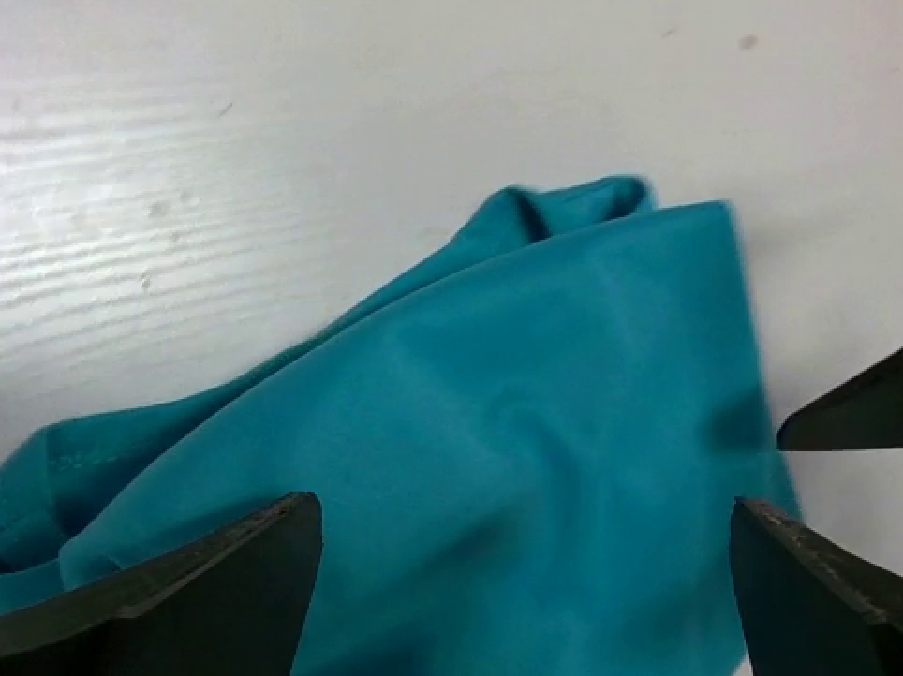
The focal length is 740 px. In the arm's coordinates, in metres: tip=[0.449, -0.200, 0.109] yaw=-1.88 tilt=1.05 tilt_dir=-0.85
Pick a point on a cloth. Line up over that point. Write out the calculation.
Cloth: at (527, 433)
Spot straight below the gripper: (377, 486)
Gap right in the image ≈ 0.049 m
Gap up in the image ≈ 0.012 m
Image right, in the arm's axes = (cos(yaw), sin(yaw)) = (cos(-1.88), sin(-1.88)) = (-0.304, -0.953)
Image up, in the arm's axes = (-sin(yaw), cos(yaw)) = (0.953, -0.304)
Move = gap right × image right + gap up × image up = 0.049 × (-0.304, -0.953) + 0.012 × (0.953, -0.304) = (-0.003, -0.050) m
New position = tip + move = (0.449, -0.200) + (-0.003, -0.050) = (0.446, -0.250) m
Length of the move = √((-0.003)² + (-0.050)²) = 0.050 m
Lined up before the move (within 0.02 m)? 0.050 ≥ 0.02, so no
